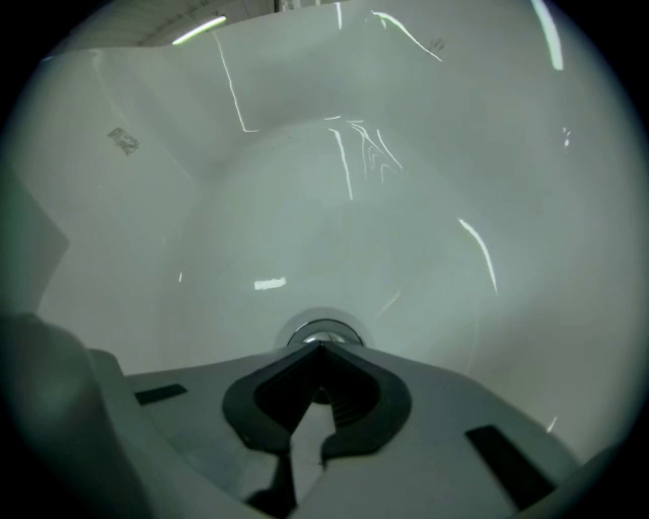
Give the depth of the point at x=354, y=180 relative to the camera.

291 mm

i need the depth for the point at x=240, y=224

279 mm

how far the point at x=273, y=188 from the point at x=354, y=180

167 mm

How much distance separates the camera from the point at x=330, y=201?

282 mm

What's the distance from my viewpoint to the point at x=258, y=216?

281 mm

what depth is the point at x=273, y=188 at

289 mm

